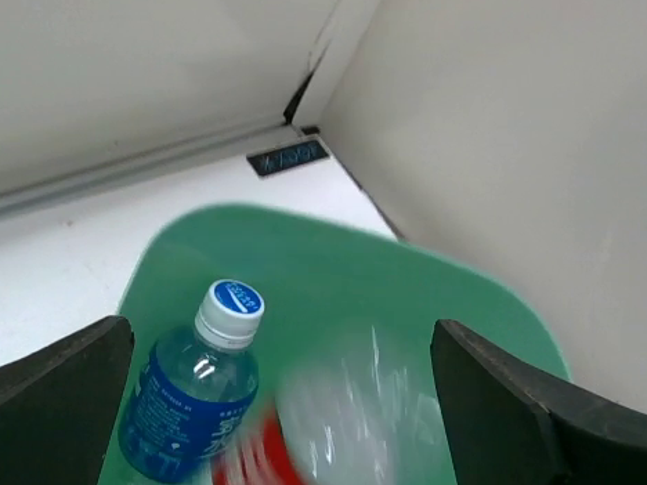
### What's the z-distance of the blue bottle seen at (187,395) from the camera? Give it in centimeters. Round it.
25

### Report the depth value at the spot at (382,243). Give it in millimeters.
262

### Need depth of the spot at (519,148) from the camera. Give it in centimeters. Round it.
55

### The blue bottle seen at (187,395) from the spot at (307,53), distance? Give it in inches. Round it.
18

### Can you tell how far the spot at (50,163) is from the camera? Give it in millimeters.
483

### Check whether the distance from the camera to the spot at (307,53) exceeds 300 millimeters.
Yes

